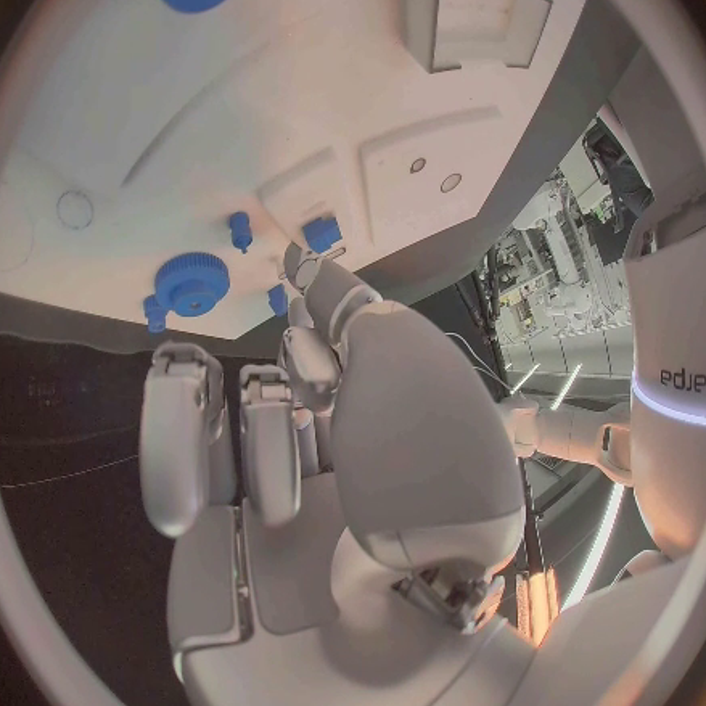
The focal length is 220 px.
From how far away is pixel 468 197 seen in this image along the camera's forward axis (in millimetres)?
192

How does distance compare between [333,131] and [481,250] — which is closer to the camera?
[333,131]

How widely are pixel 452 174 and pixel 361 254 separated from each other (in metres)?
0.119

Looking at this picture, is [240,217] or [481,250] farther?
[481,250]

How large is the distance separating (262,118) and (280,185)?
37 mm

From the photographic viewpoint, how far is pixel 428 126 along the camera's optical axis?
103mm

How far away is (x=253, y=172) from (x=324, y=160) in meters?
0.042

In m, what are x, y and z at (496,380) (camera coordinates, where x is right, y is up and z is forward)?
(0.473, -0.077, 0.621)

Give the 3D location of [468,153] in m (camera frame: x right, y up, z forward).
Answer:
(0.093, 0.128, 0.129)

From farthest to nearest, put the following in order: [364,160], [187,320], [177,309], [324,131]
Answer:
[187,320]
[177,309]
[364,160]
[324,131]

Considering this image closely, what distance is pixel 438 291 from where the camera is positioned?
2.212ft

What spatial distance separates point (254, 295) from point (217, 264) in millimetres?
80

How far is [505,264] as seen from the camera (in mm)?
2863

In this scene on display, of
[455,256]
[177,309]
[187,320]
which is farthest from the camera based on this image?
[455,256]

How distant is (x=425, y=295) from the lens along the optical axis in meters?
0.628

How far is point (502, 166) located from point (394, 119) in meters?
0.149

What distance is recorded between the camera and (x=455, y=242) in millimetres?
317

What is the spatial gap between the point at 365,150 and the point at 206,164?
0.304 feet

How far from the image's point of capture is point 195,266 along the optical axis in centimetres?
12.4

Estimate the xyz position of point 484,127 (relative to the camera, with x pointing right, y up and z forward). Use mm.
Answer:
(97, 132, 106)

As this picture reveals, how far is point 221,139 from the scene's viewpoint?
0.234 ft

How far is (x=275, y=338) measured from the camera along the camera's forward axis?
40.0 cm
